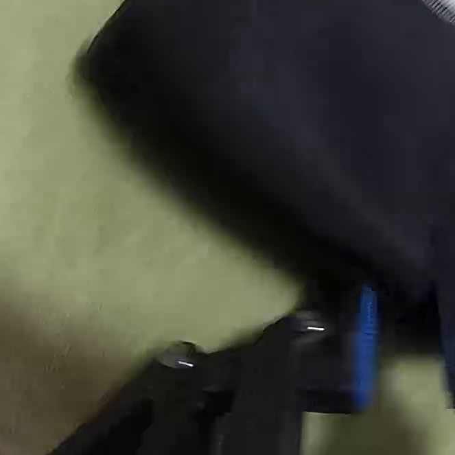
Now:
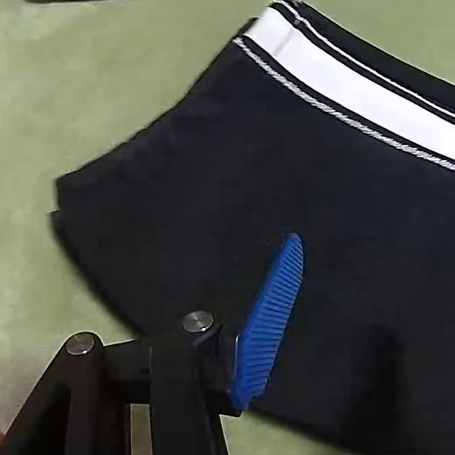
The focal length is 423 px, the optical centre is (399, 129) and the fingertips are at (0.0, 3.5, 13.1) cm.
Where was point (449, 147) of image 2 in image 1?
out of view
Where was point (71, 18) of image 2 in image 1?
out of view
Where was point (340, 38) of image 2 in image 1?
out of view
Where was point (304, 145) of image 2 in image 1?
[377, 9]
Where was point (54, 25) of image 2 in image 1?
out of view
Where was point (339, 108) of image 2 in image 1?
out of view
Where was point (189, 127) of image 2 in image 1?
out of view
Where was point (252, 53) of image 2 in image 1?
out of view
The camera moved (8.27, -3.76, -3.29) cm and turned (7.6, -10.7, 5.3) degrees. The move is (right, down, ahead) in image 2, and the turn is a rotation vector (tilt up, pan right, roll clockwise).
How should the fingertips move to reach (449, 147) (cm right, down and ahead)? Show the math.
Match in image 1: out of view, so can't triangulate
Depth by eye ≈ 26.1 cm
Right of the camera = (x - centre x) · depth / focal length = (449 - 399) · 26.1 / 423 = 3.1 cm
Down from the camera = (y - centre y) · depth / focal length = (147 - 129) · 26.1 / 423 = 1.1 cm
Offset = (right, down, depth) - fingertips = (3.1, 1.1, 26.1) - (0.0, 3.5, 13.1) = (3.1, -2.4, 13.0) cm
If I closed now, would that point be between the fingertips? no
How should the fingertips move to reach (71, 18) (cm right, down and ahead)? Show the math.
Match in image 1: out of view, so can't triangulate
Depth by eye ≈ 21.9 cm
Right of the camera ≈ -22.7 cm
Down from the camera ≈ -7.7 cm
Offset = (right, down, depth) - fingertips = (-22.7, -7.7, 21.9) - (0.0, 3.5, 13.1) = (-22.7, -11.2, 8.8) cm
If I closed now, would that point be between the fingertips? no
